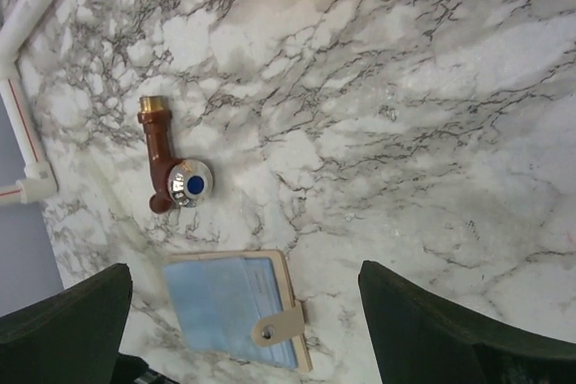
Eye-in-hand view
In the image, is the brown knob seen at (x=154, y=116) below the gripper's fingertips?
no
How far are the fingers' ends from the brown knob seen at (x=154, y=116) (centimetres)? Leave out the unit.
22.4
